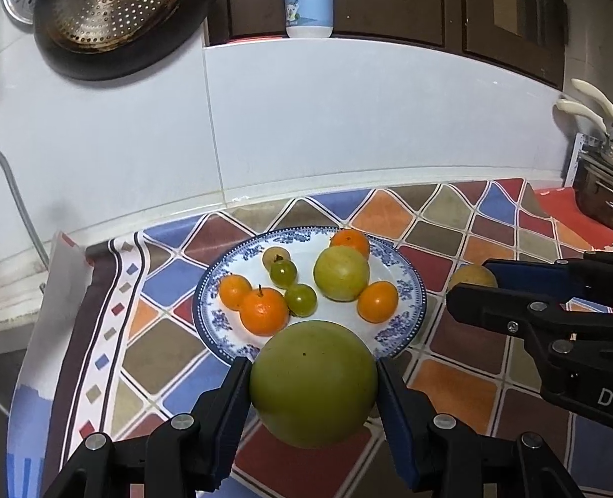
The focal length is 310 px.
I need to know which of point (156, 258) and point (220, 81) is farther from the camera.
Point (156, 258)
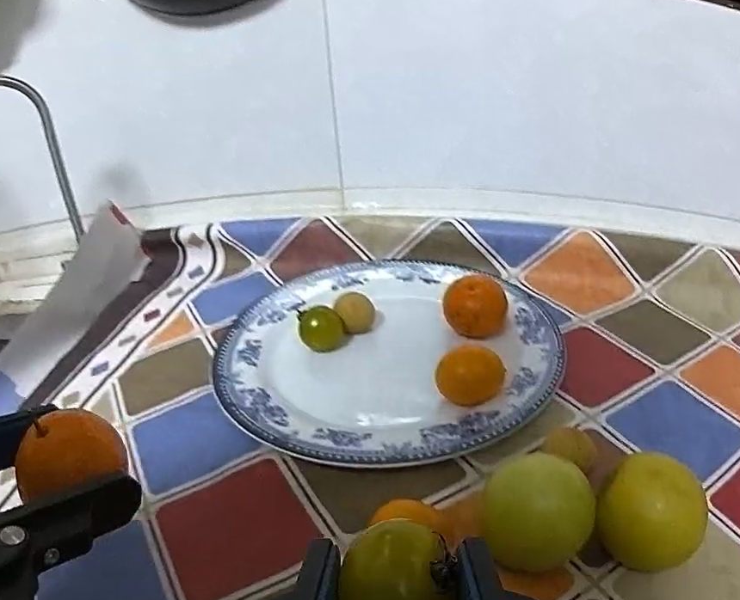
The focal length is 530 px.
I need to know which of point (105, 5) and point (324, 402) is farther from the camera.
Point (105, 5)
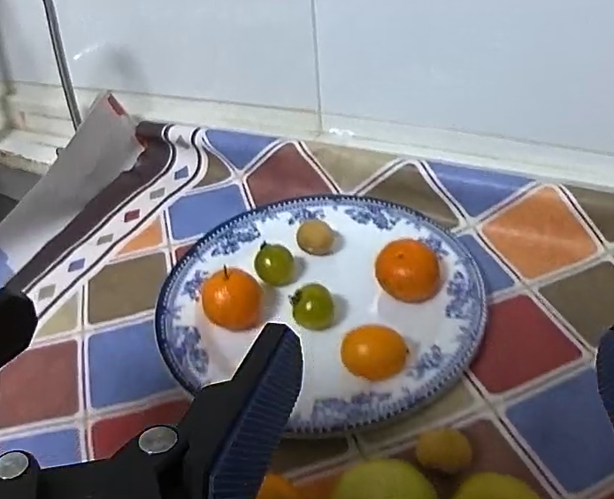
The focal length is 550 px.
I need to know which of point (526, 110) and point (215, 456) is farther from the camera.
Point (526, 110)
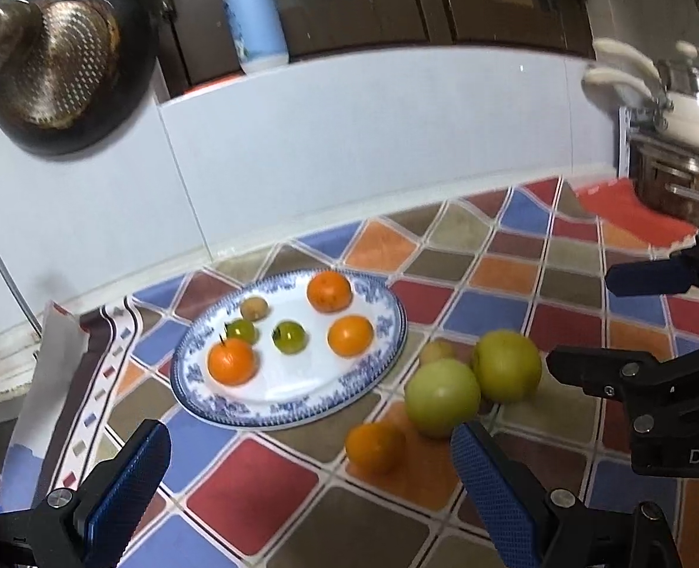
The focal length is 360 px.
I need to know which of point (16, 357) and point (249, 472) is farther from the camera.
Point (16, 357)
